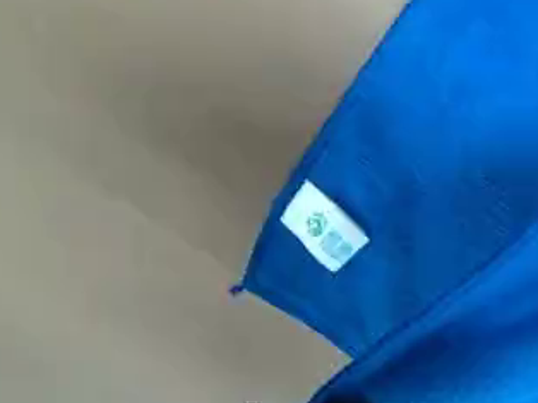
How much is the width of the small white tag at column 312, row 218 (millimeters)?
22 mm
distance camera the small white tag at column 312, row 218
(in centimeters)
27.3 cm
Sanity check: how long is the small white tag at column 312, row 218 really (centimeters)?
3.3 cm
